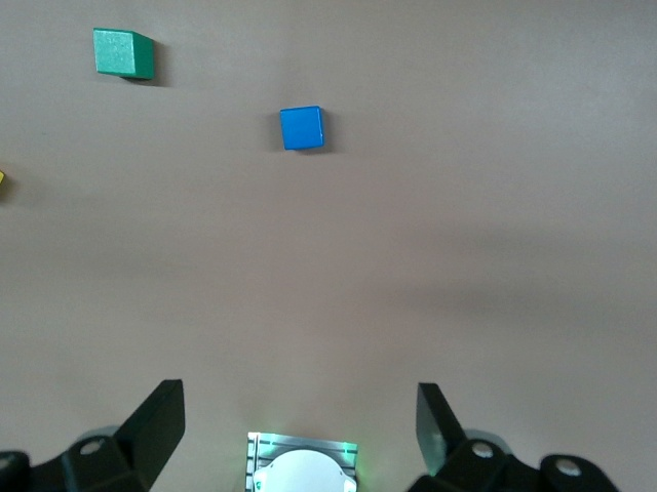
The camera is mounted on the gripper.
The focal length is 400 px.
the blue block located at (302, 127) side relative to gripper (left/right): left
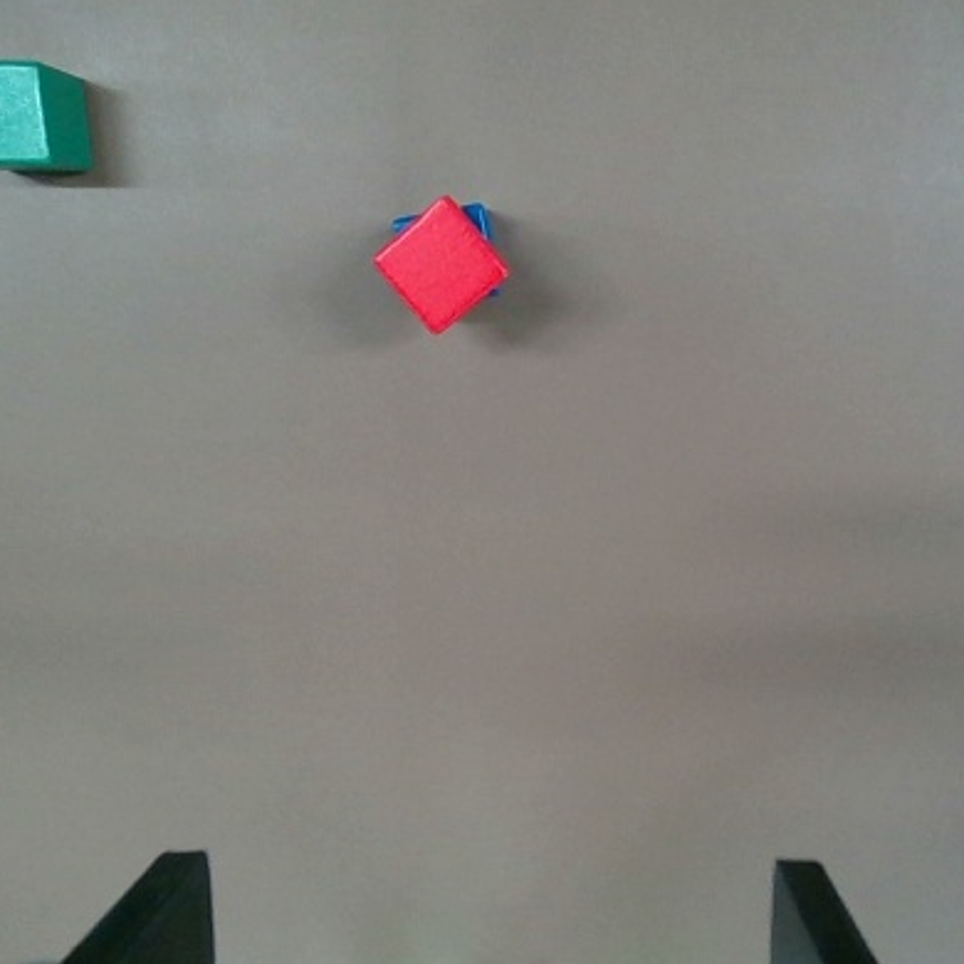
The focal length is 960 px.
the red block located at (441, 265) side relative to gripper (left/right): left
